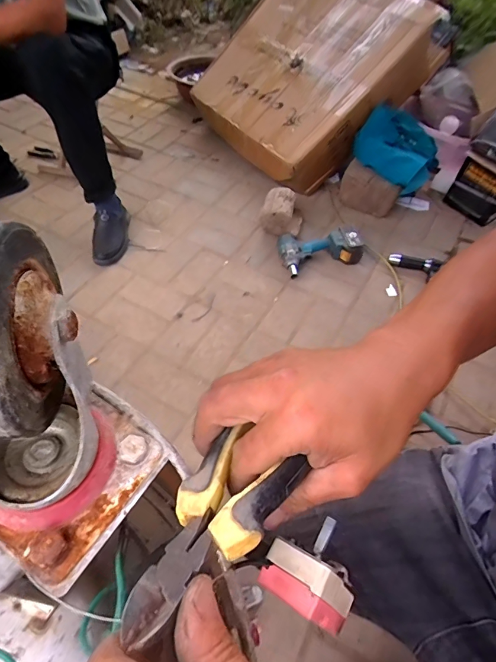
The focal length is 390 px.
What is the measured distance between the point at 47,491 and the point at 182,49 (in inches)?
94.65

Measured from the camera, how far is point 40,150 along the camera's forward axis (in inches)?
55.86

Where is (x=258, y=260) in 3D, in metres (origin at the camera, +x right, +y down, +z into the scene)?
(0.031, -0.209, 1.146)

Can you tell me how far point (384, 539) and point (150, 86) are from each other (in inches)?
76.74

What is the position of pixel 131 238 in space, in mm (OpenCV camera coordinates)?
(-357, -283, 1183)

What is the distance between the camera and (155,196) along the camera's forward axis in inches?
51.51

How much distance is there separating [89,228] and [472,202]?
1.22 metres

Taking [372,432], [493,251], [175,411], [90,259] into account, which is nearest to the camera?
[372,432]

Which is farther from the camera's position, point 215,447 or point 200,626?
point 215,447

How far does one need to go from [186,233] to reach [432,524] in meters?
1.04

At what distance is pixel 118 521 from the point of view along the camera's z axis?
205mm

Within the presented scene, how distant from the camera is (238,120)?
1.30 meters

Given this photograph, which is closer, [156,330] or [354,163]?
[156,330]

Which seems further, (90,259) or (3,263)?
(90,259)

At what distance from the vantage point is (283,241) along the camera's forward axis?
3.735 ft

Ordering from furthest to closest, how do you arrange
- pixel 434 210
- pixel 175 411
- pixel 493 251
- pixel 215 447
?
pixel 434 210 > pixel 175 411 > pixel 493 251 > pixel 215 447

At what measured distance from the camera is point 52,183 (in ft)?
4.38

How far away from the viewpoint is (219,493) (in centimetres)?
20.1

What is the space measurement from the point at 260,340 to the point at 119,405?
0.78 metres

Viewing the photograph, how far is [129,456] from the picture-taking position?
21.6cm

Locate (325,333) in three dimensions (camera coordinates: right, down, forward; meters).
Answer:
(0.207, 0.006, 1.032)

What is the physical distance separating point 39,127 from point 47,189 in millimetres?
436

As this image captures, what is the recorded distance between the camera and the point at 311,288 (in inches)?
42.33
